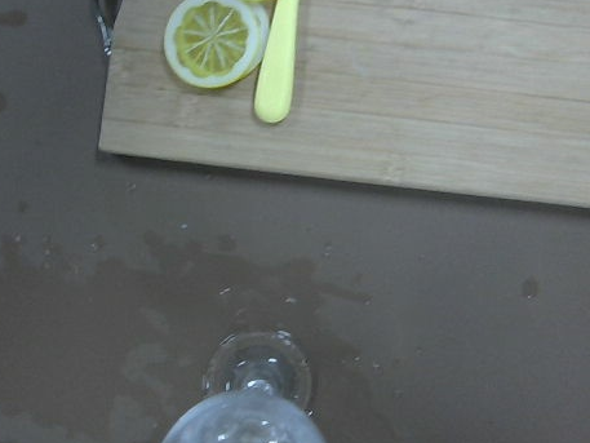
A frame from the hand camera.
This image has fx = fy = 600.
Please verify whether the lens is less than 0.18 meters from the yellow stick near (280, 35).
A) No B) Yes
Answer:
A
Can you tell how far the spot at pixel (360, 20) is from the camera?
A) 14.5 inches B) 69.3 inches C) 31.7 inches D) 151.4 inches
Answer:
A
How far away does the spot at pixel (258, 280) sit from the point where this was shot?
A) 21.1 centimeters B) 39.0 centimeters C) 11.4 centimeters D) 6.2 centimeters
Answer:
B
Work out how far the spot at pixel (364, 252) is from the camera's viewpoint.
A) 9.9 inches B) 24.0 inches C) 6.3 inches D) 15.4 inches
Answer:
D
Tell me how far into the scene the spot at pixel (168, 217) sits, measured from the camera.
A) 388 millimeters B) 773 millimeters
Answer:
A
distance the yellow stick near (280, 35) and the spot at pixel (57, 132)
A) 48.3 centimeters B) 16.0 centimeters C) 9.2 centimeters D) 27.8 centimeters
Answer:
B
